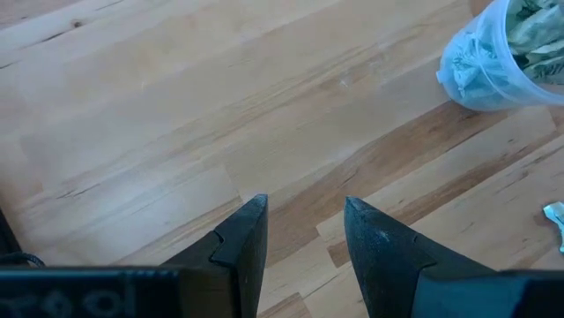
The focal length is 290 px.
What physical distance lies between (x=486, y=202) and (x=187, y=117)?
0.989 feet

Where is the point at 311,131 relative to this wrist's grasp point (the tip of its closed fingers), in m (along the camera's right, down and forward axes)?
(0.015, -0.047, 0.156)

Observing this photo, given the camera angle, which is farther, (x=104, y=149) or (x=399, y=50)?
(x=399, y=50)

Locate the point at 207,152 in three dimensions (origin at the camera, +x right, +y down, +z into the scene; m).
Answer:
(-0.067, -0.008, 0.251)

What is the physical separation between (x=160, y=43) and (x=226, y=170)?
127 millimetres

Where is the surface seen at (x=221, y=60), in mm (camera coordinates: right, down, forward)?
(-56, -91, 258)

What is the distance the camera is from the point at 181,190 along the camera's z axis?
24.6 cm

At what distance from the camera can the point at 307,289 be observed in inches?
10.06

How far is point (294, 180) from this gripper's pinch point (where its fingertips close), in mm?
151

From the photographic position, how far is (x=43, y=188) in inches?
9.08

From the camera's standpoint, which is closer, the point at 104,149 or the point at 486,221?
the point at 104,149

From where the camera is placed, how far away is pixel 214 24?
25.9cm

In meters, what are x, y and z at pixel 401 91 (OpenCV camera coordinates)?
(0.116, -0.069, 0.280)

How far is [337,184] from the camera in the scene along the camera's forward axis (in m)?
0.265

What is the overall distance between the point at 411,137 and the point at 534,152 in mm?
139

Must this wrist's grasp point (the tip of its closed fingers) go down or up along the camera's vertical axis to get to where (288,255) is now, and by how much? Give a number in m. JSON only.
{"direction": "down", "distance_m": 0.065}

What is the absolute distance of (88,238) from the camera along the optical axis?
23.3cm

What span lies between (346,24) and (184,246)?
10.01 inches

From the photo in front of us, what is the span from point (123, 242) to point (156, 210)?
0.037m

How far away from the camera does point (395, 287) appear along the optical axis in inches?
2.69

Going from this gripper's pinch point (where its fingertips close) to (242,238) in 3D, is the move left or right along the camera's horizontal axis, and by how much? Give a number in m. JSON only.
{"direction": "left", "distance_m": 0.020}

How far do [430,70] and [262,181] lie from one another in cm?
20.2

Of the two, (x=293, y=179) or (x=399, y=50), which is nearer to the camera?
(x=293, y=179)

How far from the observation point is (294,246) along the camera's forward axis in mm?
256

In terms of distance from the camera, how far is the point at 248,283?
73mm
